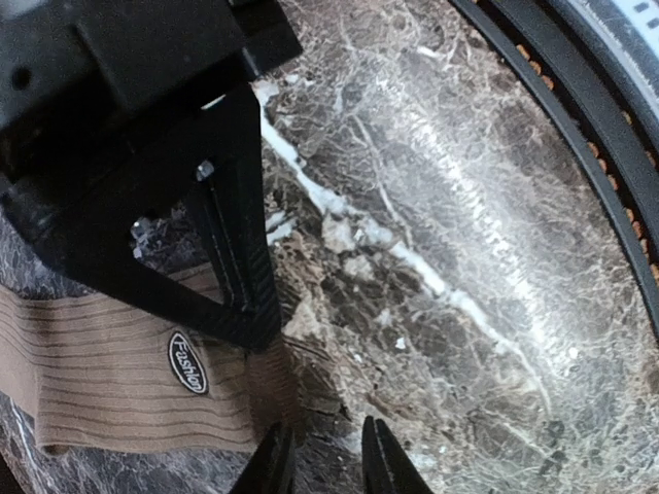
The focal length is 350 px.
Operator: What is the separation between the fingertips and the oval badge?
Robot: Estimated at 0.063 m.
